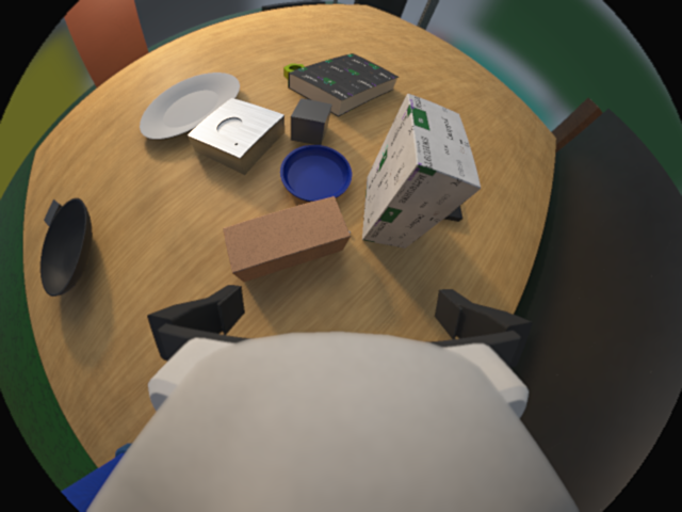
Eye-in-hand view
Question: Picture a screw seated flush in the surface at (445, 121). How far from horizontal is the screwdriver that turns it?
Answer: 90 degrees

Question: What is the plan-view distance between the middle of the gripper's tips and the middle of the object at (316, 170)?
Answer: 16.1 centimetres

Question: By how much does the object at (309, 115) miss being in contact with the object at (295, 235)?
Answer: 10.9 centimetres

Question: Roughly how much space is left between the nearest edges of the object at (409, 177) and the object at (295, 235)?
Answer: 2.6 centimetres

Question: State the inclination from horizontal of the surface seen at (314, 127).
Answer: 90 degrees

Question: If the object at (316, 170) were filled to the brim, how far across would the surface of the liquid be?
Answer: 8.0 centimetres

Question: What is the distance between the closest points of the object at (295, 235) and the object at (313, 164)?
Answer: 1.2 centimetres

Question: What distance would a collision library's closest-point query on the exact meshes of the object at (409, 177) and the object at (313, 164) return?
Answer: 2.2 centimetres

